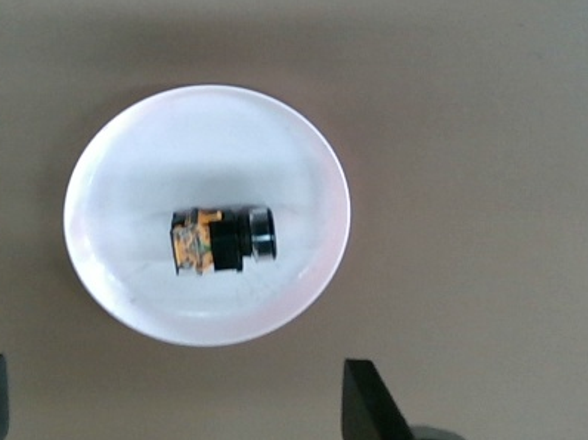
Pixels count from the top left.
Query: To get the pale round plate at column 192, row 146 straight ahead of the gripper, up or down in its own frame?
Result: Up.
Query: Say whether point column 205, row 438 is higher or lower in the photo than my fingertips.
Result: Lower.
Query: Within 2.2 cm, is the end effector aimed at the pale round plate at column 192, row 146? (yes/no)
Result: No.
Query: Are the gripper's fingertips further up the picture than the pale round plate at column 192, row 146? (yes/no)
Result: No.
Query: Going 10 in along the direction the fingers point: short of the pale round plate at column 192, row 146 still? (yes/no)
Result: No.
